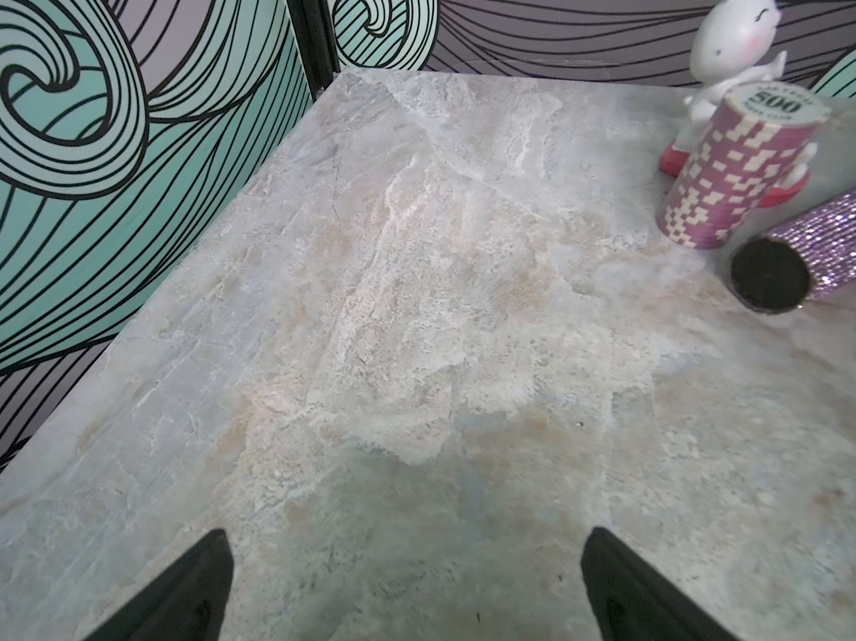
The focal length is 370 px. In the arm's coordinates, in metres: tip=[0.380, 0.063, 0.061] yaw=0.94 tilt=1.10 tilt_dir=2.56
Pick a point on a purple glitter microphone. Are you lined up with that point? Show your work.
Purple glitter microphone: pixel (813, 256)
Going straight down, the gripper lands at: (419, 562)
Offset right in the image ≈ 0.180 m
Offset up in the image ≈ 0.106 m
Image right, in the arm's axes = (cos(yaw), sin(yaw)) = (cos(0.94), sin(0.94)) = (0.590, 0.808)
Image up, in the arm's axes = (-sin(yaw), cos(yaw)) = (-0.808, 0.590)
Move = offset right × image right + offset up × image up = 0.180 × (0.590, 0.808) + 0.106 × (-0.808, 0.590) = (0.021, 0.208) m
Goal = tip + move = (0.380, 0.063) + (0.021, 0.208) = (0.401, 0.271) m
Distance to move = √(0.021² + 0.208²) = 0.209 m
Lined up (within 0.02 m)? 0.209 ≥ 0.02, so no
